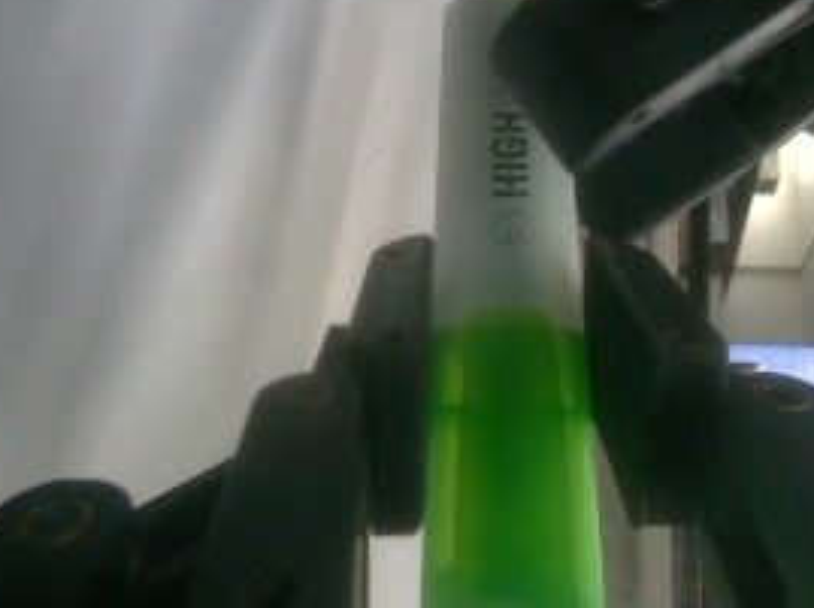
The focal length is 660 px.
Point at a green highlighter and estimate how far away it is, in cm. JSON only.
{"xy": [509, 521], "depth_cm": 7.0}
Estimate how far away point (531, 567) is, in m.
0.067
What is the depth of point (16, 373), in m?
0.093
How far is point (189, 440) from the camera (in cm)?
12.6
